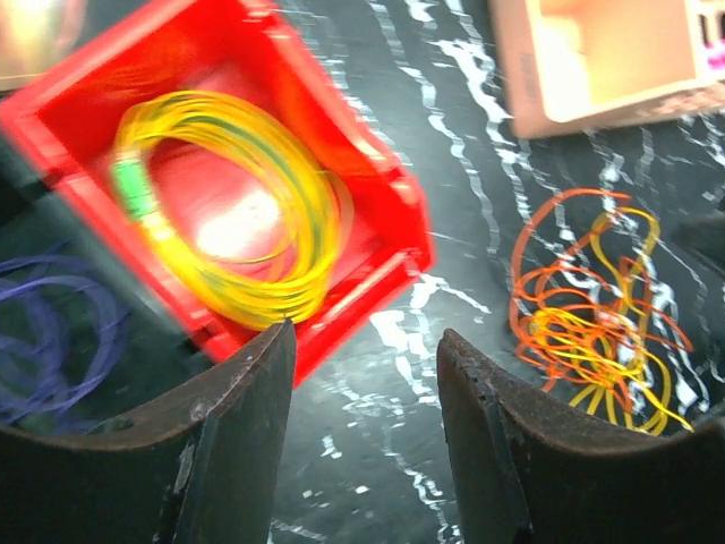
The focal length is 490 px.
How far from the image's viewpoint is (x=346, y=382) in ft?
1.008

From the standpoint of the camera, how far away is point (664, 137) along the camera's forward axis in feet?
1.160

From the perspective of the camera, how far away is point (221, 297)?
0.225m

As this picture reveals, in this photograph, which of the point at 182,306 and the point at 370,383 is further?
the point at 370,383

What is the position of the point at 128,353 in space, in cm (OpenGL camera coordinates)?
(-13.3, -4.6, -27.9)

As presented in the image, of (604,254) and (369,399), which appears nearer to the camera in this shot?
(369,399)

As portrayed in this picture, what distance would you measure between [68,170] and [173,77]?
0.268 ft

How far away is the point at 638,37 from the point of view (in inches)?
11.39

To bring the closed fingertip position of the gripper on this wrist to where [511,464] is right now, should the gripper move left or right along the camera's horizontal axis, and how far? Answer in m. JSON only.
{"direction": "right", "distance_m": 0.022}

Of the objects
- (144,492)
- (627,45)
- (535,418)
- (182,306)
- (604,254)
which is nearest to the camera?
(144,492)

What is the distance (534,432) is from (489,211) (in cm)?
27.3

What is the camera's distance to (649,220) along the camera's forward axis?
1.153 feet

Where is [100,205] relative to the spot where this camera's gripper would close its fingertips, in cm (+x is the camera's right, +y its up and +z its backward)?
(-10.8, 4.7, -5.4)

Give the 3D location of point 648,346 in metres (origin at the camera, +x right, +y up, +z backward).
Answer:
(0.210, -0.054, -0.352)

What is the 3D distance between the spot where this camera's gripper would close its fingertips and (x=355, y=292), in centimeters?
11.3

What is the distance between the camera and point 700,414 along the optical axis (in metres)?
0.363

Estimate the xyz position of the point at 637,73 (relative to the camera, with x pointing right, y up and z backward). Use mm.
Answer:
(168, 121, -294)

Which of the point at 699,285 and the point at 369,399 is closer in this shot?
the point at 369,399

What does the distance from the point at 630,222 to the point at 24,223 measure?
38.6 cm

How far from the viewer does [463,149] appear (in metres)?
0.322

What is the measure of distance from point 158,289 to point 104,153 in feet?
0.320

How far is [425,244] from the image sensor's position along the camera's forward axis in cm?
26.4

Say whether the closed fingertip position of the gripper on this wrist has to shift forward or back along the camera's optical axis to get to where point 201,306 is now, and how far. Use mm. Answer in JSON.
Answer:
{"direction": "forward", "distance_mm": 63}

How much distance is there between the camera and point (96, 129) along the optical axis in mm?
238

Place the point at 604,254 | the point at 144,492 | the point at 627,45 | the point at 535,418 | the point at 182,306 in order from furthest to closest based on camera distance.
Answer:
the point at 604,254 → the point at 627,45 → the point at 182,306 → the point at 535,418 → the point at 144,492

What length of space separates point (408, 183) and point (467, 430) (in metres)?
0.151

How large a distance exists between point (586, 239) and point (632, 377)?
0.106m
